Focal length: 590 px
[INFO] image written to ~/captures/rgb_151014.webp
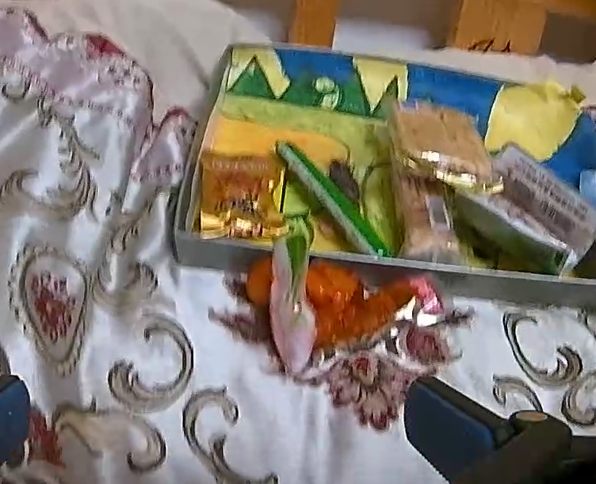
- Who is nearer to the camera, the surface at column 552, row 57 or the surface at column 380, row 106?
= surface at column 380, row 106
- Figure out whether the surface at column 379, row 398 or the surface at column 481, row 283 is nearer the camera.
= surface at column 379, row 398
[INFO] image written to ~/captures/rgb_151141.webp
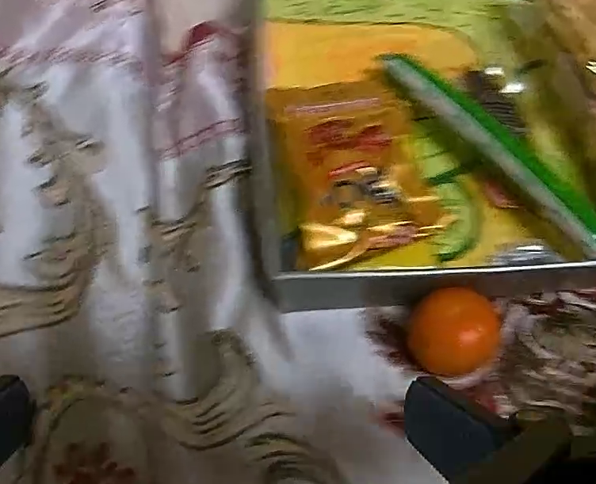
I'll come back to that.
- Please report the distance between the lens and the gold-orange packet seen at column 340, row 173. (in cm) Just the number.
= 23.6
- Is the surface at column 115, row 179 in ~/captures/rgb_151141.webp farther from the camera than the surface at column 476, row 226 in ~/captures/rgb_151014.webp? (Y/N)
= N
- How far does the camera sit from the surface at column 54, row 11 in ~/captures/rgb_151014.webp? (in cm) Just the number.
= 47.2
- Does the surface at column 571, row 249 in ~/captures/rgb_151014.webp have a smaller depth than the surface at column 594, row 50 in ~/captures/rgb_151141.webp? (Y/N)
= N
